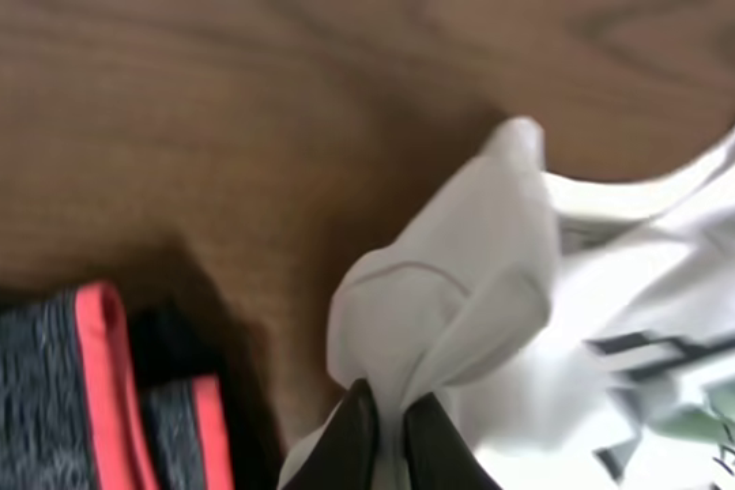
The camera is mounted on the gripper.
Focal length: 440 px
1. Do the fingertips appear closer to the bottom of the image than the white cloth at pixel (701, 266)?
Yes.
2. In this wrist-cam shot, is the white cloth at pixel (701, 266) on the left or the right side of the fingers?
Pretty sure it's right.
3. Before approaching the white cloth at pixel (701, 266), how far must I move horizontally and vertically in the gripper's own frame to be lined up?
It's 16.3 cm to the right and 3.8 cm down.
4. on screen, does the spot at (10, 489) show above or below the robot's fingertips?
The spot at (10, 489) appears below the robot's fingertips in the image.
